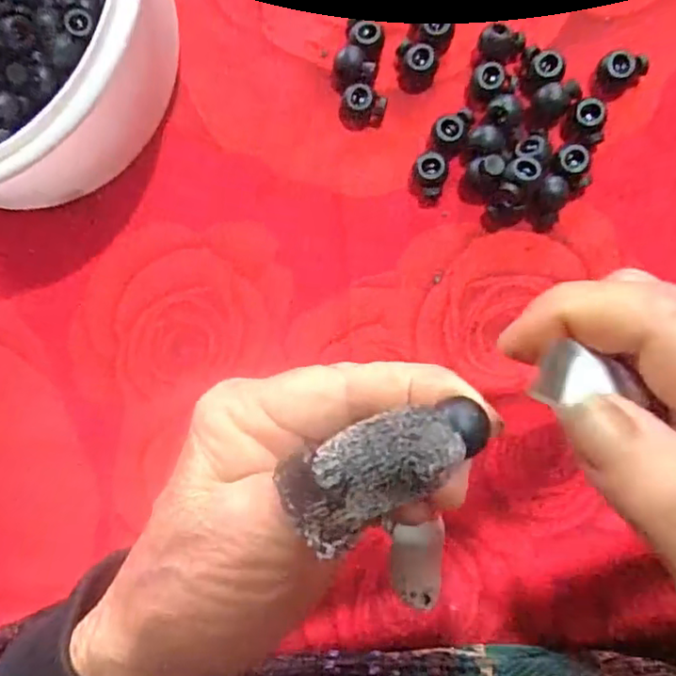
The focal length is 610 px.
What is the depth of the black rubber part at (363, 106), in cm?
26.8
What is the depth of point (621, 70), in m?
0.25
